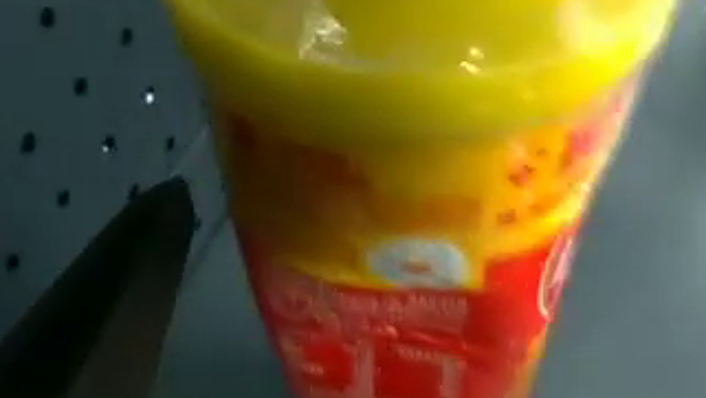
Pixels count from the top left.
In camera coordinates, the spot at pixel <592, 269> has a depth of 298 mm.
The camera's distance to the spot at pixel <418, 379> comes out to 139 mm.
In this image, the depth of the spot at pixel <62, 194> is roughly 244 mm.
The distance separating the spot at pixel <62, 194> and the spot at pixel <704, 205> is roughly 263 mm.
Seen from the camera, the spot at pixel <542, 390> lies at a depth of 264 mm.
